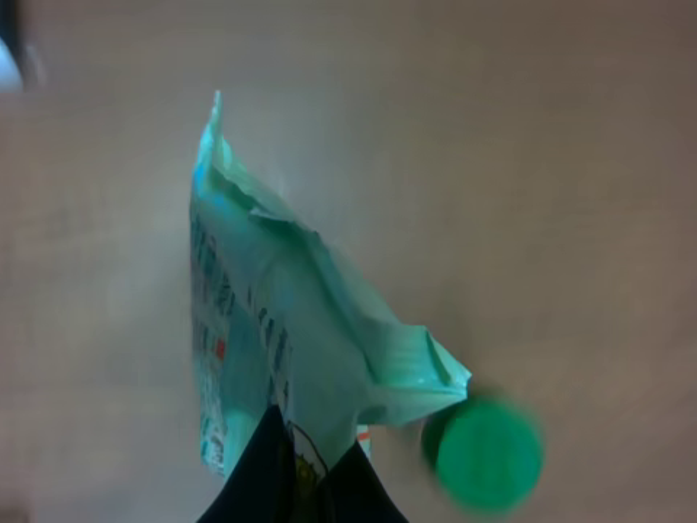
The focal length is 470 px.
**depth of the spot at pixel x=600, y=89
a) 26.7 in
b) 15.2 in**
b)

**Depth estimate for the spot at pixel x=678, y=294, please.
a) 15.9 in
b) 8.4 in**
a)

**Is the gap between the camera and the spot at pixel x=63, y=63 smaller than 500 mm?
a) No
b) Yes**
b)

